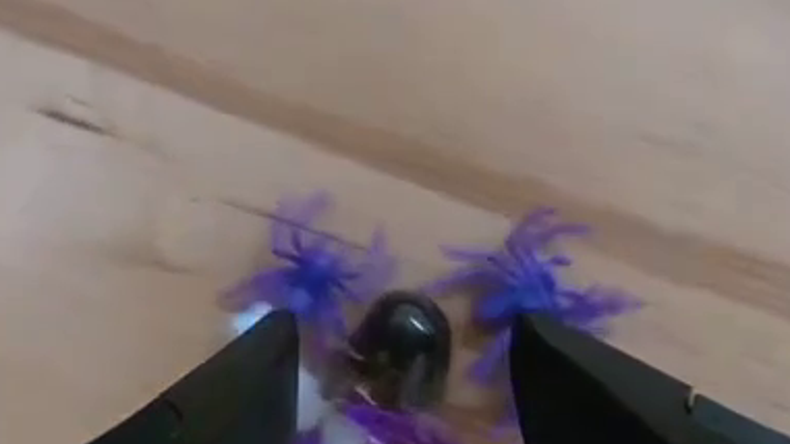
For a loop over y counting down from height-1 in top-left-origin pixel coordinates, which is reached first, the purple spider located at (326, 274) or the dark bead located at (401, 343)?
the dark bead
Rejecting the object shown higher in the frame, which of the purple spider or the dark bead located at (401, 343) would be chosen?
the dark bead
